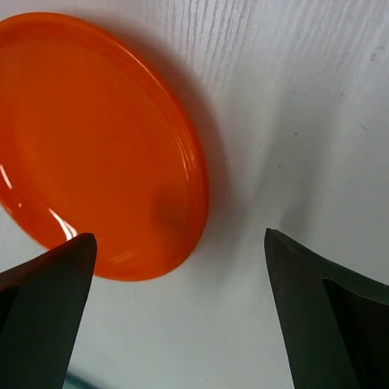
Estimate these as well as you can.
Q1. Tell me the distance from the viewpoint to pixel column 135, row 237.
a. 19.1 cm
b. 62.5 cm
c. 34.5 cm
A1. a. 19.1 cm

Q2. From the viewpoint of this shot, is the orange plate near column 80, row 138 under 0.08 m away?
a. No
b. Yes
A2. a. No

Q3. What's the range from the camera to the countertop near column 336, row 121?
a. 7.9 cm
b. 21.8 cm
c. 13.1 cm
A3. c. 13.1 cm

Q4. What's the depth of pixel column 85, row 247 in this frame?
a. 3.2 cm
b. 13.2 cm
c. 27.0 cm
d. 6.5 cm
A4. b. 13.2 cm

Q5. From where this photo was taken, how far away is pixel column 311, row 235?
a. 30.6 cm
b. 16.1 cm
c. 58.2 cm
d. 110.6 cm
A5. b. 16.1 cm

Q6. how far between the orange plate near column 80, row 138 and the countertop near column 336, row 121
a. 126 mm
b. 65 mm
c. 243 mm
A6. a. 126 mm

